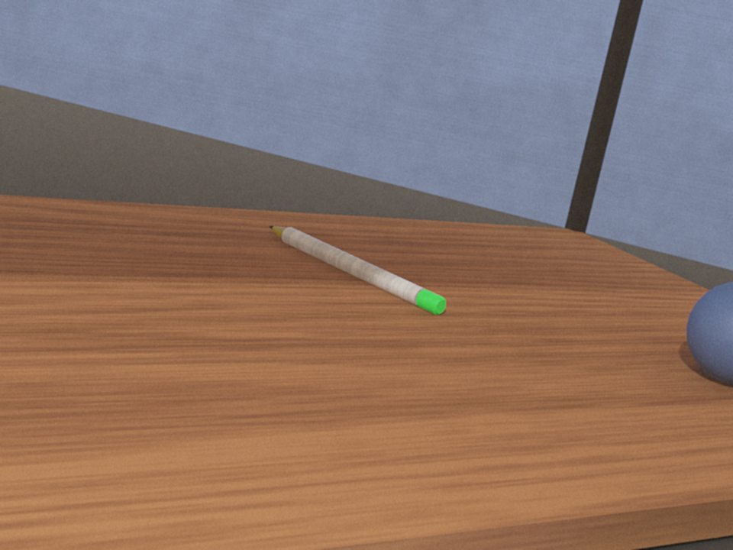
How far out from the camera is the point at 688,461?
33.0cm

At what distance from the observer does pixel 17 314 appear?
344 millimetres

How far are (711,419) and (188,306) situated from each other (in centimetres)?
18.7

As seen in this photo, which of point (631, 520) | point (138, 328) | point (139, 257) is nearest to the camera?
point (631, 520)

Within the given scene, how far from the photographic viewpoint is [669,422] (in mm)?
360

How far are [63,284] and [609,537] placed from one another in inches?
8.16

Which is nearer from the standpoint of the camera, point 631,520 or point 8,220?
point 631,520

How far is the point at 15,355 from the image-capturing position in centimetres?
31.2

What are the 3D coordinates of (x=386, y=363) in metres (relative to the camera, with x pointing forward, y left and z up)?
(0.364, -0.007, -0.030)

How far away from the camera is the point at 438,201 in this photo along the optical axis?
2.404 ft

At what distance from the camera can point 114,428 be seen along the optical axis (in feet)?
0.915

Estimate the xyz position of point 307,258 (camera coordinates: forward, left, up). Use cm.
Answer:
(47.4, 2.6, 0.7)

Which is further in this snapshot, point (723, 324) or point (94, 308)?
point (723, 324)

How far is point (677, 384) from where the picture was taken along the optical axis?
0.400 metres

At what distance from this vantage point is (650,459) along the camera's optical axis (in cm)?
32.6

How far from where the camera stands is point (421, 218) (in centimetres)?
66.9

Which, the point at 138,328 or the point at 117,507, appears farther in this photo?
the point at 138,328

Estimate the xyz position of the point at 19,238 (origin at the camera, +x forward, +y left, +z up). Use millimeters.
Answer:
(422, 137, 14)

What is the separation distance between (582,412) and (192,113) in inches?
98.02

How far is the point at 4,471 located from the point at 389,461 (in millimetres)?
100

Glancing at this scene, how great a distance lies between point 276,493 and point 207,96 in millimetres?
2550

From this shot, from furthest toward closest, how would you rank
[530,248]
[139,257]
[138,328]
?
[530,248], [139,257], [138,328]

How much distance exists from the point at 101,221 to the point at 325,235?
109 millimetres
